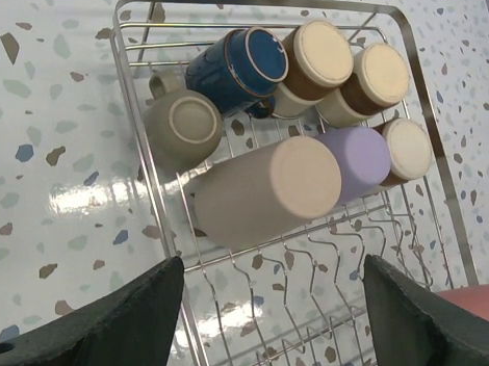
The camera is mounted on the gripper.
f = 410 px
camera-to-lavender tumbler at column 360, row 150 distance (inches): 13.6
the tall beige tumbler at column 259, row 194 span across (inches): 2.6
farther item, the tall beige tumbler at column 259, row 194 vs the dark blue mug at column 240, row 70: dark blue mug
3D dist the dish rack at column 298, row 353 to the tall beige tumbler at column 259, row 194 (inches): 9.2
